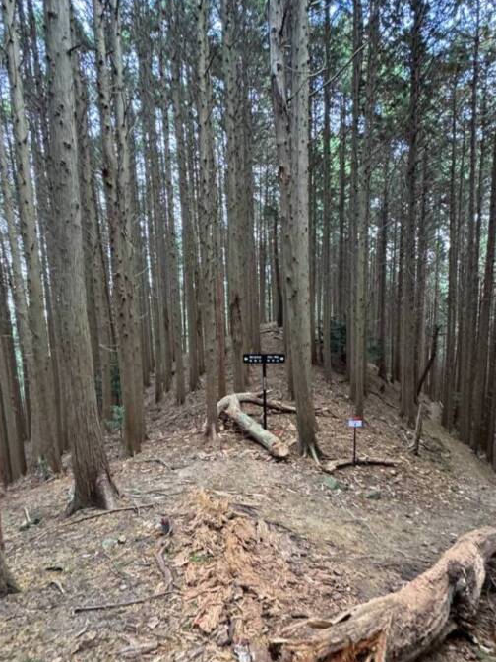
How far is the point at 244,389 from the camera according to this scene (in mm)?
10833

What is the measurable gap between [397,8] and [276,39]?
7.35 meters

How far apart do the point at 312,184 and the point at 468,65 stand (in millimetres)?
5587

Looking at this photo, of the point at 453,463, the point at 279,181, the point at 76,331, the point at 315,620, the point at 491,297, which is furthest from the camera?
the point at 491,297

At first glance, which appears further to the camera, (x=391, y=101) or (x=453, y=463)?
(x=391, y=101)

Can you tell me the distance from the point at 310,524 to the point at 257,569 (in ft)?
4.63

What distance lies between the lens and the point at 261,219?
74.8 ft

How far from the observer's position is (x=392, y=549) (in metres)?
4.33

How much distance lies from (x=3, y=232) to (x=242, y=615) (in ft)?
52.8

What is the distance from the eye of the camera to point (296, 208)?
23.3 ft

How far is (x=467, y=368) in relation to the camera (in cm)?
1378

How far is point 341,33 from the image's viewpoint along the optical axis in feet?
43.2

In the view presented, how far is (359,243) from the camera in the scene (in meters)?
10.7

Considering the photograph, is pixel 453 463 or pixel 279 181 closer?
pixel 279 181

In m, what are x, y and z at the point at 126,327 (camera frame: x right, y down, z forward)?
(-2.19, -0.01, 8.02)

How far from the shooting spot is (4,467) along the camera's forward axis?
34.8 feet

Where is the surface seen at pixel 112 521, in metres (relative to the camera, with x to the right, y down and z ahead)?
(-1.47, 2.10, 4.58)

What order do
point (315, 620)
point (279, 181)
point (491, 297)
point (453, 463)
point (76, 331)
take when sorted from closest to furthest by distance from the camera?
point (315, 620) < point (76, 331) < point (279, 181) < point (453, 463) < point (491, 297)

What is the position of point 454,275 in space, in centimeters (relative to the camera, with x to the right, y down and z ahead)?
(821, -214, 1639)

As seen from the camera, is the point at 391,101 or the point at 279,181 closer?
the point at 279,181

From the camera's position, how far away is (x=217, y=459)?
6.93m

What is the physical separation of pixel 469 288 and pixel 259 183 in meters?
13.2

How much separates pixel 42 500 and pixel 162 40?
437 inches
